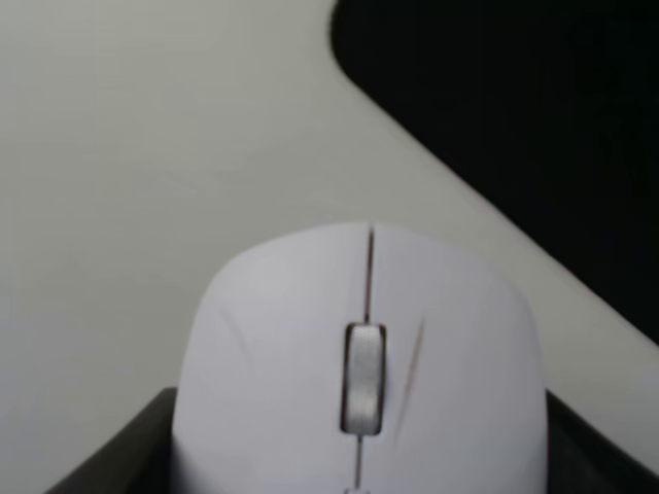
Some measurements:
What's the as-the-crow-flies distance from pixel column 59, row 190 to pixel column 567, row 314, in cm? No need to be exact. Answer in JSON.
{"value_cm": 17}

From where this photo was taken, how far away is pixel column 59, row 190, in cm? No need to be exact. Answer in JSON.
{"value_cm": 20}

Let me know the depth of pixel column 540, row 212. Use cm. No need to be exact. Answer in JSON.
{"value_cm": 20}

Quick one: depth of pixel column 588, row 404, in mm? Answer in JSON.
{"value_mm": 216}

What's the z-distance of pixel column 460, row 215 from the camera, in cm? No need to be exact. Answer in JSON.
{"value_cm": 20}

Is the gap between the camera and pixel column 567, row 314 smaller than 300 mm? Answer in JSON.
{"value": true}

